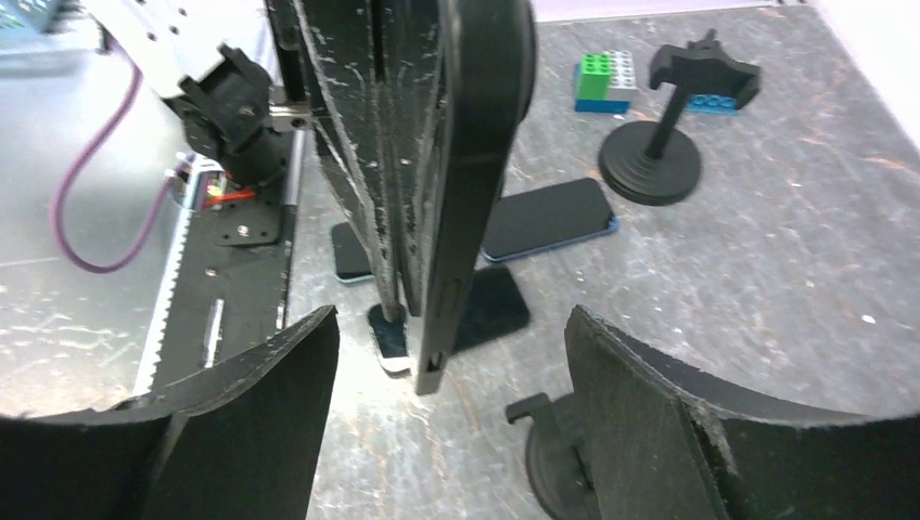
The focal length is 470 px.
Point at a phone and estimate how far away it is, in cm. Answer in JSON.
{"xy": [557, 216], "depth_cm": 49.6}
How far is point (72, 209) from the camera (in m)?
0.530
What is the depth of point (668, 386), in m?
0.084
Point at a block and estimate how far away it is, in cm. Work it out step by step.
Pixel: (592, 81)
Edges: (589, 98), (598, 54)
Size in pixels = √((598 - 589)² + (98 - 54)²) = 45 px
True size ≈ 4.9 cm
Depth = focal length × true size / size in pixels = 470 × 4.9 / 45 = 51.2 cm
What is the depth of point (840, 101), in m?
0.567
